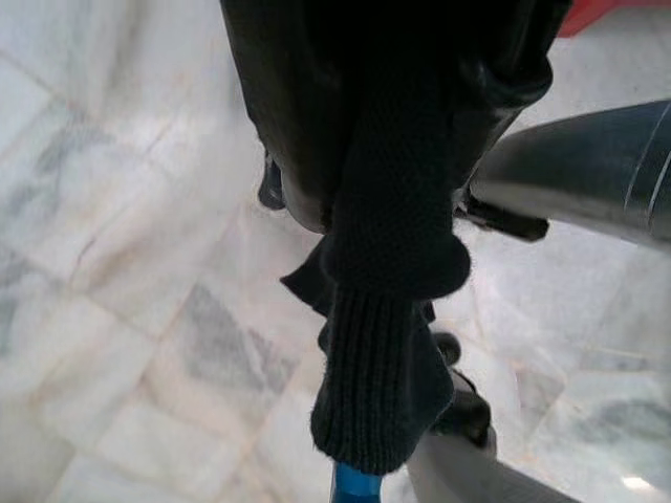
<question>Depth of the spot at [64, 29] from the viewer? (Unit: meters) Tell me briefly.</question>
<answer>Seen from the camera, the spot at [64, 29] lies at a depth of 0.70 m.</answer>
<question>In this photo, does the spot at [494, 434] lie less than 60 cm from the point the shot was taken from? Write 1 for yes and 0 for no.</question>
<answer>1</answer>
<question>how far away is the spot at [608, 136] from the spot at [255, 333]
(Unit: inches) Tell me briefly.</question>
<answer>The spot at [608, 136] lies at a distance from the spot at [255, 333] of about 26 in.</answer>
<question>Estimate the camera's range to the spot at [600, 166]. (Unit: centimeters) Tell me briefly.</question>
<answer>From the lens, the spot at [600, 166] is about 24 cm away.</answer>
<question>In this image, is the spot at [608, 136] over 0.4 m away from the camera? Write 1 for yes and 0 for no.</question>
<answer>0</answer>
